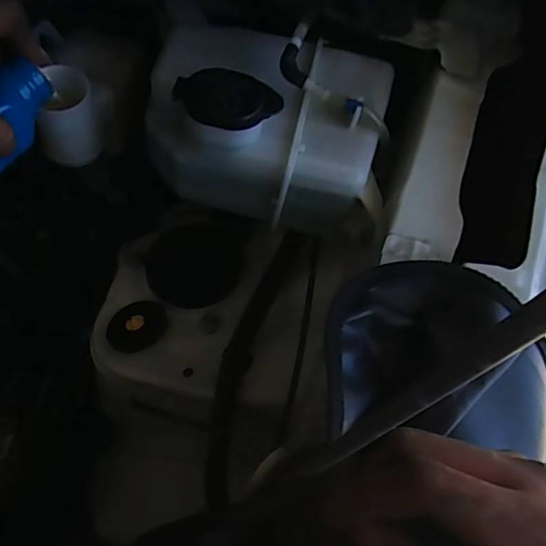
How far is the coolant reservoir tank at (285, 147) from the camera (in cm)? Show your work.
Opposite edges: (146, 130), (386, 130)
Real size ≈ 17.2 cm
Apparent size = 386 - 146 = 240 px
Focal length ≈ 510 px
Distance from the camera = focal length × real size / apparent size = 510 × 17.2 / 240 = 36.5 cm
